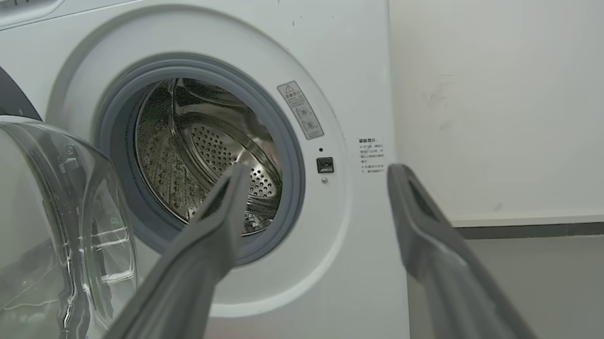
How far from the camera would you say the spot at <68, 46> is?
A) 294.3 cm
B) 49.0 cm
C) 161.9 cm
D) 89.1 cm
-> B)
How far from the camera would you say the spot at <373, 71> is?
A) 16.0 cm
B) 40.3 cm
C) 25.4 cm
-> B)
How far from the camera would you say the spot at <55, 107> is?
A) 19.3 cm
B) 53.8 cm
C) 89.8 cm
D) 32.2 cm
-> B)
